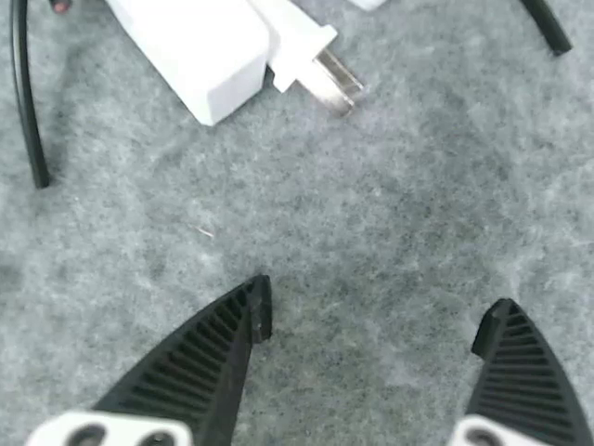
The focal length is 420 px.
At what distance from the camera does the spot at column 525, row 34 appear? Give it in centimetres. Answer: 13.1
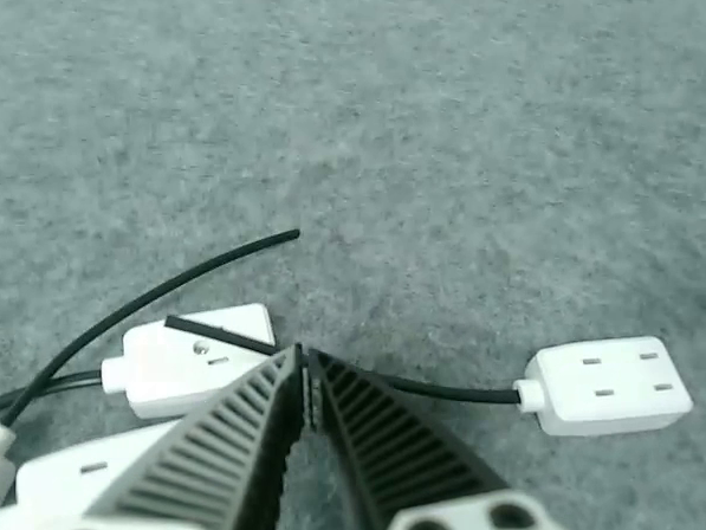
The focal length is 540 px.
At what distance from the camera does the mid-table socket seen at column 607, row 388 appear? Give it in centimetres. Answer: 17.6
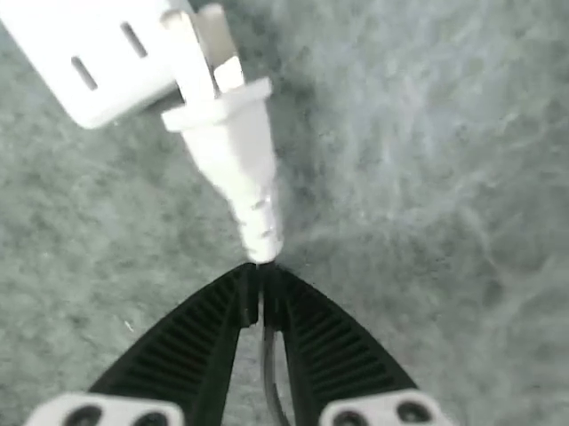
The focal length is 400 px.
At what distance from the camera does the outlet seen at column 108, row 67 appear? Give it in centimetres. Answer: 7.9
